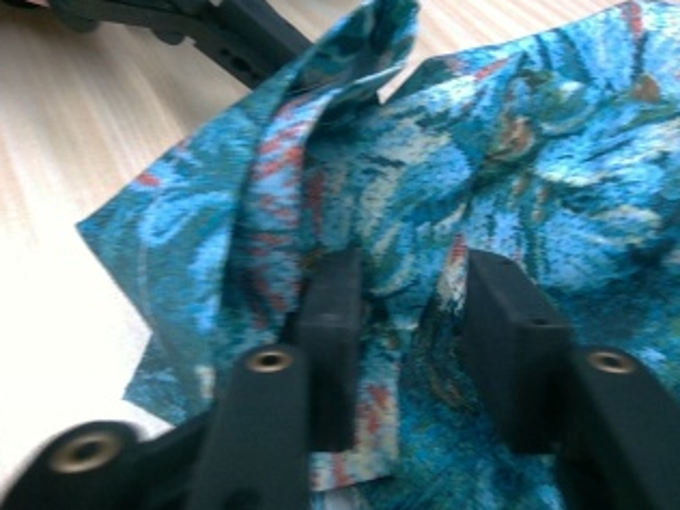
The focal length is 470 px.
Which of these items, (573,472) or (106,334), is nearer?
(573,472)

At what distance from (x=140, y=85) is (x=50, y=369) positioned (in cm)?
10.3

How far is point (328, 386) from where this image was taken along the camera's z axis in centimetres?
6.9

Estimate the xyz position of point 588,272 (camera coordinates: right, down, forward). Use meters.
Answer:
(0.054, 0.004, 0.098)

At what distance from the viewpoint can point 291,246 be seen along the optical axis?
8.8cm

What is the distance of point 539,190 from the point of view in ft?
0.331

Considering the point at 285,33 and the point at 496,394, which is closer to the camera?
the point at 496,394

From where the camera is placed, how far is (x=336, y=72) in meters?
0.103

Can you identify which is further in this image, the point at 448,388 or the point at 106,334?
the point at 106,334

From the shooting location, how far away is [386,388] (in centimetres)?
10.2

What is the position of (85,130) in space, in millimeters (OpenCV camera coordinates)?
(-86, -42, 164)

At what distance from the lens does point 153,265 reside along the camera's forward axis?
0.093m

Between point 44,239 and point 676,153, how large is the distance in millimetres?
162

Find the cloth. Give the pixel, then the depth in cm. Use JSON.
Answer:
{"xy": [605, 160], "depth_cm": 9.4}

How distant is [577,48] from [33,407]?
0.156m

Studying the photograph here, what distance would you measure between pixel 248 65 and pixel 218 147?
0.053m

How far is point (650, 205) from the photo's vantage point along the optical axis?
8.9cm

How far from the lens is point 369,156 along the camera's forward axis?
0.104 meters
